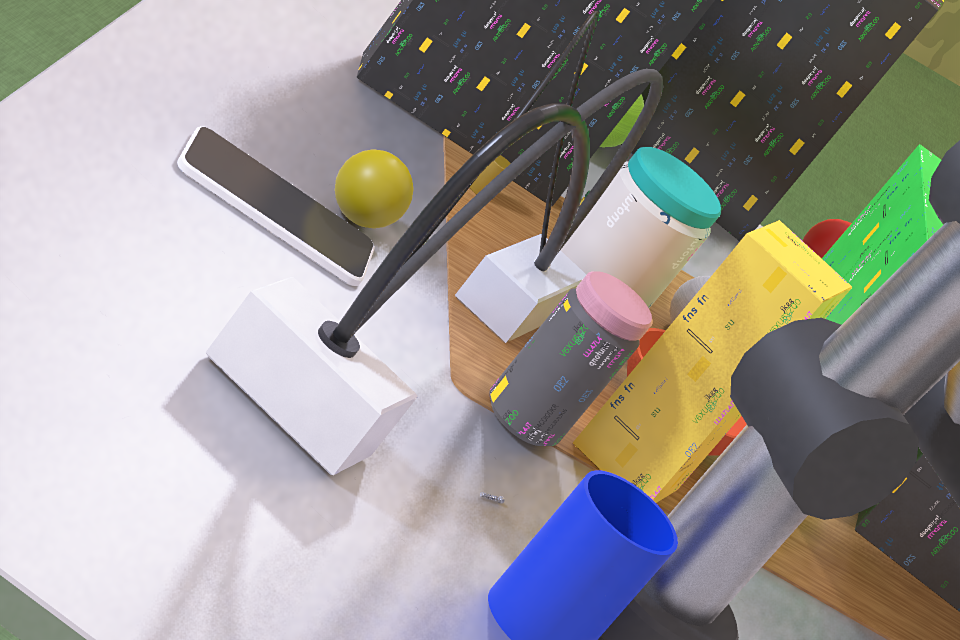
* **estimated 3D distance, the phone @ (276,205) to the jar @ (646,223):** 1 ft
* **farther from viewpoint the phone @ (276,205) vs pixel (80,450):** the phone @ (276,205)
* **which nearer the jar @ (646,223) vs pixel (663,103):** the jar @ (646,223)
* **pixel (656,322) distance to camera:** 7 ft
* **range the box @ (702,360) to pixel (823,89):** 2 ft
* **range to the box @ (702,360):** 6 ft
